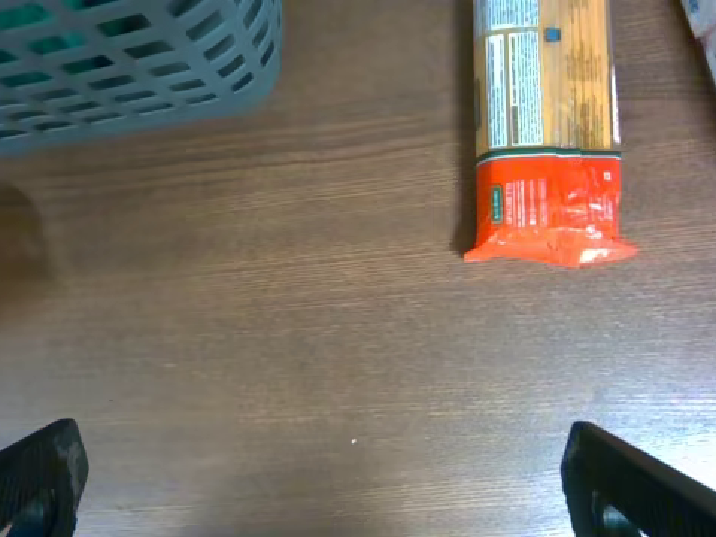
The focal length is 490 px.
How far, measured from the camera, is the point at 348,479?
0.325 metres

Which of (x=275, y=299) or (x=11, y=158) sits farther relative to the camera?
(x=11, y=158)

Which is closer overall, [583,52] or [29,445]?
[29,445]

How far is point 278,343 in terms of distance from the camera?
33.9cm

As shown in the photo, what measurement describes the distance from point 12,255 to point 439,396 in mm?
344

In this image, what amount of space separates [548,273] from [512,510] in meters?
0.154

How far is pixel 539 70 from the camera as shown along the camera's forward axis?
31.1 cm

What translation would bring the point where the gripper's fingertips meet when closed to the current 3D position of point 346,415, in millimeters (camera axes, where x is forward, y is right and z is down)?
(235, -1, 65)

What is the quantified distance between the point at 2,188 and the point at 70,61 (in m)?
0.206

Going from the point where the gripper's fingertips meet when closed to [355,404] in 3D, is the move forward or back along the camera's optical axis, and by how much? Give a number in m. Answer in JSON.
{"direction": "forward", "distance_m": 0.235}

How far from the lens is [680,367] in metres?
0.314

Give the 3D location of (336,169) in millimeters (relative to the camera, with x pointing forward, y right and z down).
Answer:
(348, -16, -71)

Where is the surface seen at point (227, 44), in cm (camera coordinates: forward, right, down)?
(25.9, -7.2, -12.3)

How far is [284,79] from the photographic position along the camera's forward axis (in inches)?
14.16

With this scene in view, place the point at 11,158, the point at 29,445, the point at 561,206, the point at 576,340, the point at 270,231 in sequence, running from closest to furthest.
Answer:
the point at 29,445
the point at 561,206
the point at 576,340
the point at 270,231
the point at 11,158

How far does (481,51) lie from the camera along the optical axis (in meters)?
0.321

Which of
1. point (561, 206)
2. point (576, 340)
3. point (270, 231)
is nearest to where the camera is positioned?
point (561, 206)

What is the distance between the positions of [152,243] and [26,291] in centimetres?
11.2

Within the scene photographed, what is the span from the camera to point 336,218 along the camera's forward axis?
344 mm

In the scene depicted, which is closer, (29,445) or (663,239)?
(29,445)

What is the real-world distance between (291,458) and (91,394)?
158mm

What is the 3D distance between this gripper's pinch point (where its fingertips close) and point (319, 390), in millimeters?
244

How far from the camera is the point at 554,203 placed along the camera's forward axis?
29.7cm

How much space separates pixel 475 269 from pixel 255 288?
0.502 ft

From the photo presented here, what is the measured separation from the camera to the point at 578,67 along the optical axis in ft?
1.024

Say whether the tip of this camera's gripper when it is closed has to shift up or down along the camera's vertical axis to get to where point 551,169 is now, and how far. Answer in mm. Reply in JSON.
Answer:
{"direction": "up", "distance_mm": 95}

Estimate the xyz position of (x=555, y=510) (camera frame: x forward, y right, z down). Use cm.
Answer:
(31.2, 12.4, 15.3)
